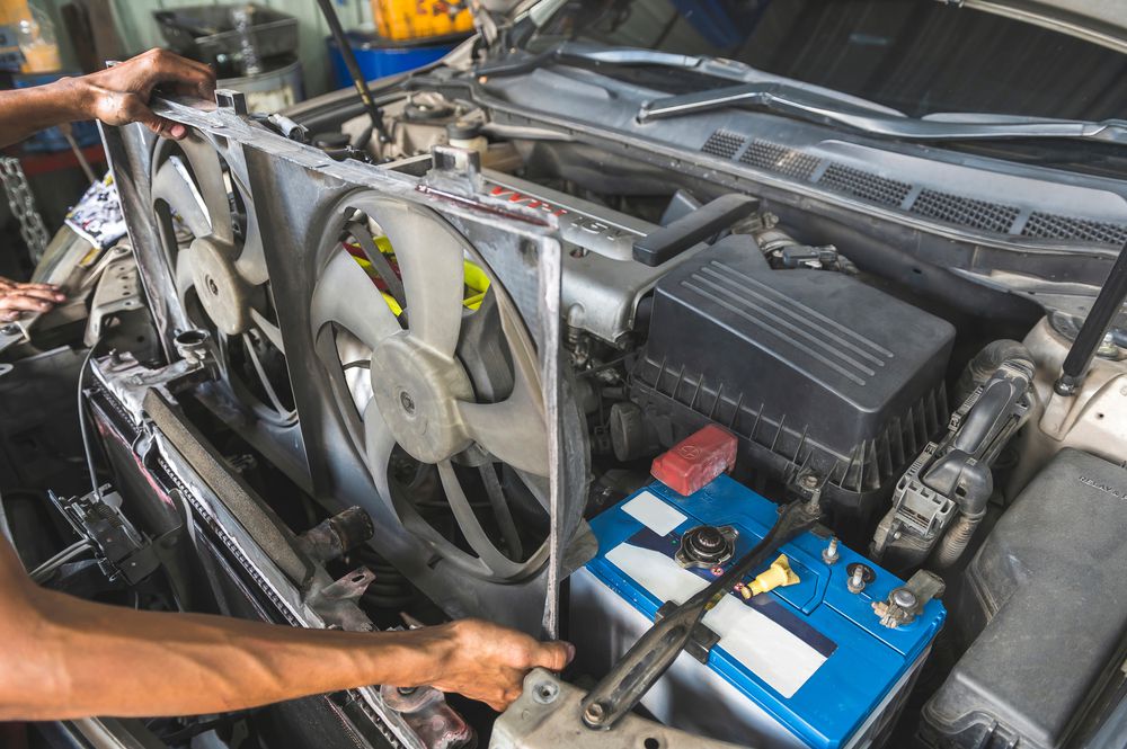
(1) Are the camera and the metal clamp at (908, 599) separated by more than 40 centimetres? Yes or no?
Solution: Yes.
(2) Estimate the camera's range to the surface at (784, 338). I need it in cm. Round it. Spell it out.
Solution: Seventy-seven centimetres.
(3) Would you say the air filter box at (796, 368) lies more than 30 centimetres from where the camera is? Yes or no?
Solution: Yes.
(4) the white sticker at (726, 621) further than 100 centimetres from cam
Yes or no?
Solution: No.
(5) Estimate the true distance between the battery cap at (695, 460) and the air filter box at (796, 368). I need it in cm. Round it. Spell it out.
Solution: Ten centimetres.
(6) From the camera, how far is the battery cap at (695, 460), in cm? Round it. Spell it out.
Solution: Seventy-five centimetres.
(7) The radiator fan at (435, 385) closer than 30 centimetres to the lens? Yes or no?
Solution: No.
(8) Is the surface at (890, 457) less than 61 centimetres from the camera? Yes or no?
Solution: No.
